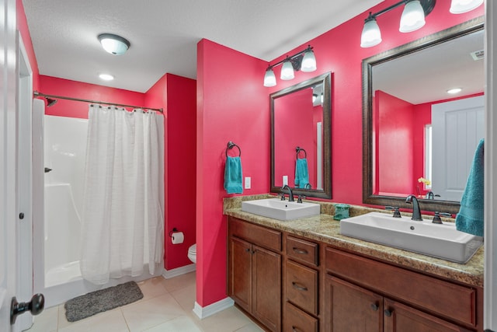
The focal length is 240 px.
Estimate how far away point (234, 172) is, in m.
2.209
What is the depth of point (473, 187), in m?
0.854
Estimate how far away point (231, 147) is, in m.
2.281
